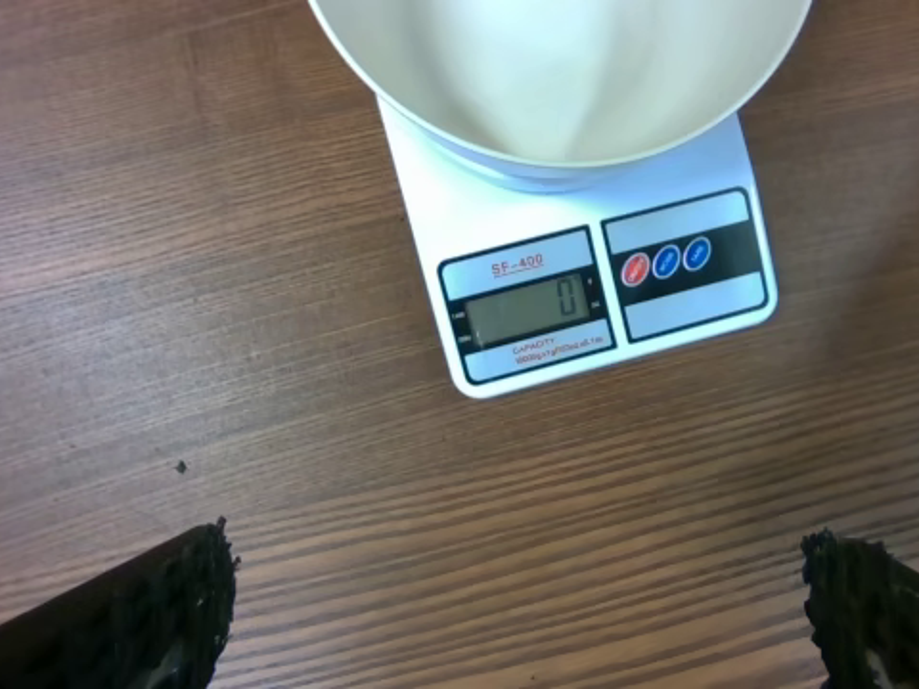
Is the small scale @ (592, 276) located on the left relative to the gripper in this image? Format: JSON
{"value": false}
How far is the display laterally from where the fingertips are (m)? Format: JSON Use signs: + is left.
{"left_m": -0.004}
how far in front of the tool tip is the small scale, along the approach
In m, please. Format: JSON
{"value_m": 0.187}
